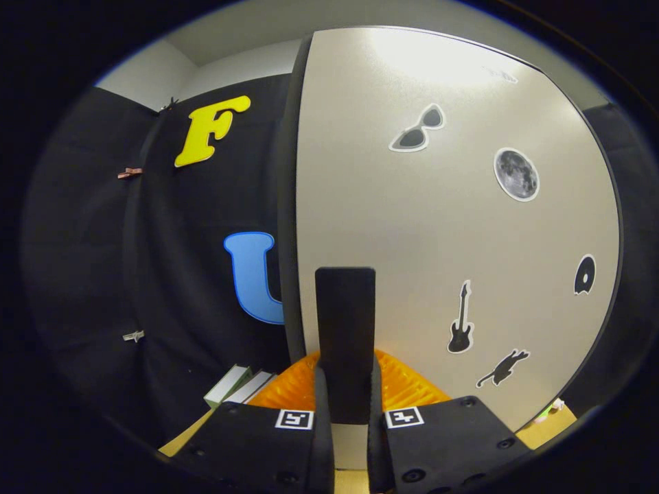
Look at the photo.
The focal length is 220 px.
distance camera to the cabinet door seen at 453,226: 13 centimetres
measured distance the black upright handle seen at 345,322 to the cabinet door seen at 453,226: 9 centimetres
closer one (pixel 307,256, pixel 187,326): pixel 307,256
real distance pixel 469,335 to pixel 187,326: 81 centimetres
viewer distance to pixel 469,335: 13 centimetres
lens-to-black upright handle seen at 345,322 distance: 11 centimetres
